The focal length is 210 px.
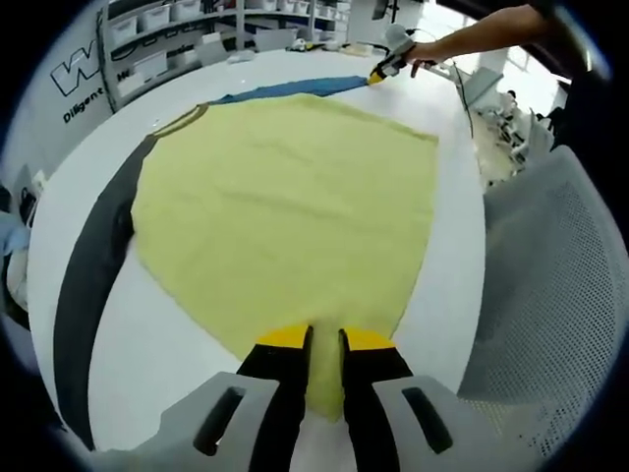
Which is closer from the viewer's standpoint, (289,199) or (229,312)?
(229,312)

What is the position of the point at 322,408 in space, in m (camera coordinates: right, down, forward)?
(0.002, 0.103, 0.093)

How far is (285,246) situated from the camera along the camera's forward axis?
15.4cm

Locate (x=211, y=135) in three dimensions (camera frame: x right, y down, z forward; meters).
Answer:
(-0.148, -0.138, 0.237)

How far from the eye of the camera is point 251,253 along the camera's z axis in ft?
0.487

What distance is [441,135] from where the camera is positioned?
0.308 m

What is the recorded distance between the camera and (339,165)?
8.39 inches

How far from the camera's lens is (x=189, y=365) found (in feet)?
0.320

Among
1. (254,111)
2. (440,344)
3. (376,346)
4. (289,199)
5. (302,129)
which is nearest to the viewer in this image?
(376,346)

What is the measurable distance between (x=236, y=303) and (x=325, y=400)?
85 mm

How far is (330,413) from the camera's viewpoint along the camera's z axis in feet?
0.300

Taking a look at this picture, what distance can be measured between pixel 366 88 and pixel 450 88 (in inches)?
34.69

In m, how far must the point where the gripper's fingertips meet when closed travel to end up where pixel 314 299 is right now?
0.012

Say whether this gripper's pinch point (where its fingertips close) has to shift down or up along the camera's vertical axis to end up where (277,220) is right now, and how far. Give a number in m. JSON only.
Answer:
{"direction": "up", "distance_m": 0.062}

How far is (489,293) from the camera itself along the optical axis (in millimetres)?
145

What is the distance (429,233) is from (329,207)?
0.095 meters

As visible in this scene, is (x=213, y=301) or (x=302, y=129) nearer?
(x=213, y=301)

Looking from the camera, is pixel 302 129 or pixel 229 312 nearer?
pixel 229 312

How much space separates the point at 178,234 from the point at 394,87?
0.655m

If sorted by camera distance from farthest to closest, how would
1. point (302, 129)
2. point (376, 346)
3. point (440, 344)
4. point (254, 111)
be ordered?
point (254, 111) > point (302, 129) > point (440, 344) > point (376, 346)

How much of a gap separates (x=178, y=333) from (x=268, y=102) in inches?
14.10

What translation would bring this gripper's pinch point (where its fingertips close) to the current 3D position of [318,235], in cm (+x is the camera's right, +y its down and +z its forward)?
(0.3, -5.0, 3.7)

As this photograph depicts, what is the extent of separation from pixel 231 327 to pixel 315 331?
55 millimetres

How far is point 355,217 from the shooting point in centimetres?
17.4

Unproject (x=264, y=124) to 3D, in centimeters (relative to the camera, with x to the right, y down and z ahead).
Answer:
(-7.6, -15.6, 25.8)

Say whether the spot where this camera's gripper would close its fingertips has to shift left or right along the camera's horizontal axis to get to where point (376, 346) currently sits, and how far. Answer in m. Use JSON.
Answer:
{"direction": "right", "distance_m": 0.030}

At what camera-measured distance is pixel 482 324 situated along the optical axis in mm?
129
